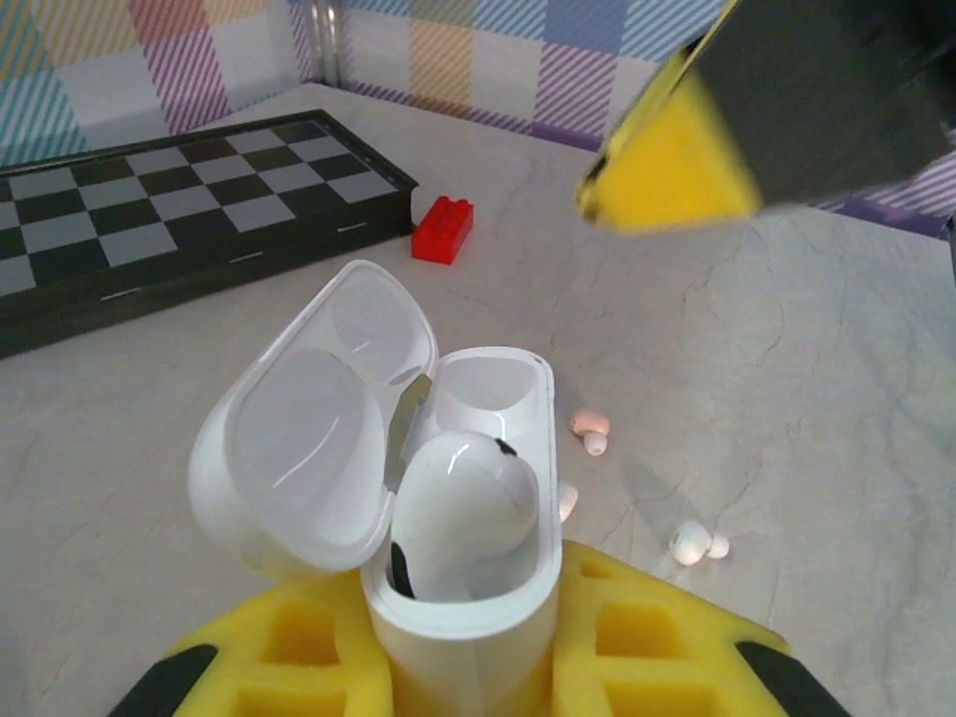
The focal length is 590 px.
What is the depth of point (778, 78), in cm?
12.6
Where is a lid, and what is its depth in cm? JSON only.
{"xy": [306, 448], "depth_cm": 6.2}
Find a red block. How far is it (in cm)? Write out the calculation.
Position in the image: (442, 229)
Edge pixels: (423, 219), (464, 241)
Size in the image = √((464 − 423)² + (241 − 219)²) = 47 px
True size ≈ 3.5 cm
Distance = focal length × true size ÷ size in the image = 590 × 3.5 ÷ 47 = 43.9 cm
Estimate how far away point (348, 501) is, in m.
0.061
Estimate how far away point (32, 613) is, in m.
0.240
